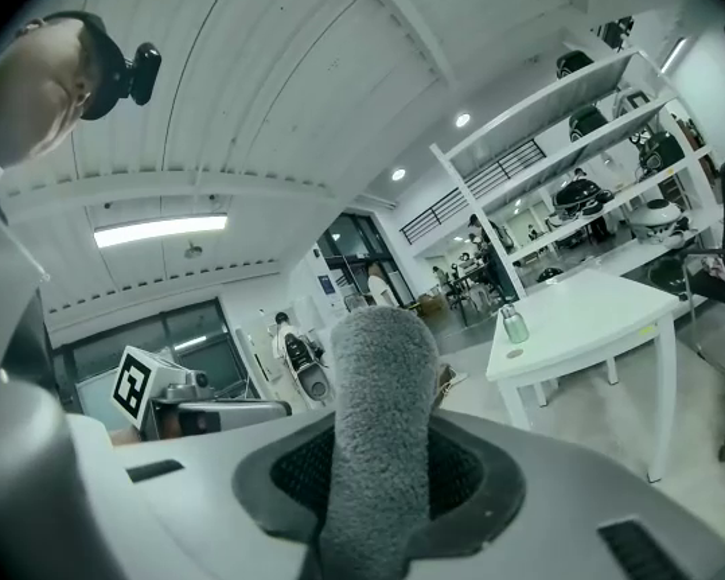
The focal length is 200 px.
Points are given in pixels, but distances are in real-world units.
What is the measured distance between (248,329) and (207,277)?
3.831 feet

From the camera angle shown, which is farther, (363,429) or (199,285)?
(199,285)

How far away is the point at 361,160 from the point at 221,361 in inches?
137.91

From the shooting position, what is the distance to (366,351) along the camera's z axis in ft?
0.261

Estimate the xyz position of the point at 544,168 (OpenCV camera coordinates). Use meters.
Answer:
(1.084, -0.767, 0.877)

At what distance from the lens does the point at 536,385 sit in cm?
97.7

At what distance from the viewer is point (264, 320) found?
2.787 metres

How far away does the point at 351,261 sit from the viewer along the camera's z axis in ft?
19.069

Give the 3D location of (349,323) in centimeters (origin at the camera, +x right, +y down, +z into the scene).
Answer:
(-0.6, 1.5, 9.1)

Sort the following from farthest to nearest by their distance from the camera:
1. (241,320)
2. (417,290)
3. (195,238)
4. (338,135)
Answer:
(417,290) → (241,320) → (195,238) → (338,135)

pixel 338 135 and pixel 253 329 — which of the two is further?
pixel 253 329

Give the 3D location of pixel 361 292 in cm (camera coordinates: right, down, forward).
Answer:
(-3.8, 7.2, 548.7)

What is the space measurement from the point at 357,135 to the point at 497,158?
145.3cm

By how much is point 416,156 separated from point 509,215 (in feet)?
12.828

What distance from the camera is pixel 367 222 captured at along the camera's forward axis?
24.401 feet

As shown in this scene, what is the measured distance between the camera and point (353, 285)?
17.917 ft

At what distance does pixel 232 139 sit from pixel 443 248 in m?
6.833

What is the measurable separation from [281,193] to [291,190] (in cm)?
12.4

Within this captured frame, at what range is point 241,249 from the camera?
9.535 ft

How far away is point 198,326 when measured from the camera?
2795mm

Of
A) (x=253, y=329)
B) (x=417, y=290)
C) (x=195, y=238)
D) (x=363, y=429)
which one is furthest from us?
(x=417, y=290)

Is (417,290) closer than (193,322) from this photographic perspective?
No

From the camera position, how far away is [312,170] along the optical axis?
2.206 metres
